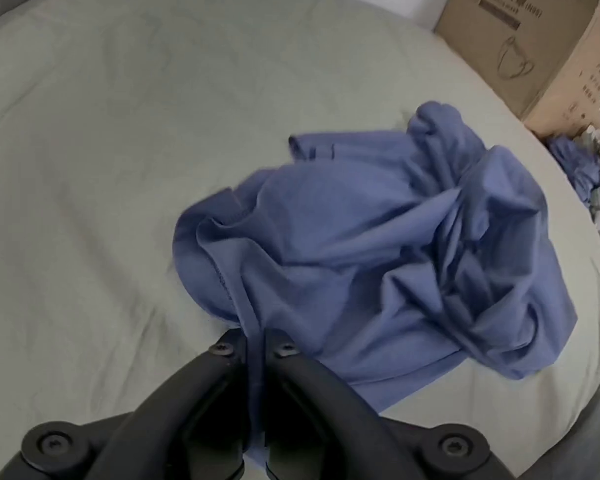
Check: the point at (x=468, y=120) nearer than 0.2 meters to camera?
no
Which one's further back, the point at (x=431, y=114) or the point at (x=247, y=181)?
the point at (x=431, y=114)
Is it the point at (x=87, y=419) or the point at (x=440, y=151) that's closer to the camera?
the point at (x=87, y=419)
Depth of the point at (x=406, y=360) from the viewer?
0.161 meters
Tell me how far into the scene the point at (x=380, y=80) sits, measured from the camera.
0.349 meters
